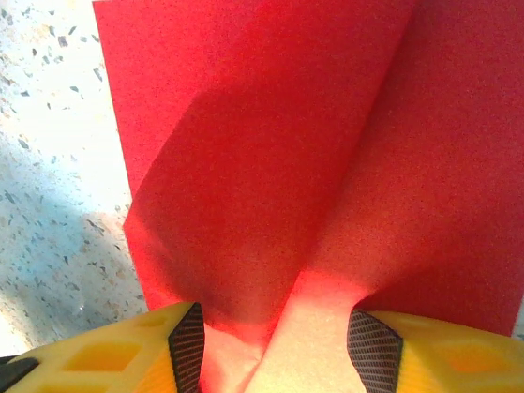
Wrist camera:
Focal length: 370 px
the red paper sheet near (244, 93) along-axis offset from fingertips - 0.5 cm
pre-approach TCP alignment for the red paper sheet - 0.8 cm to the left, 5.6 cm up
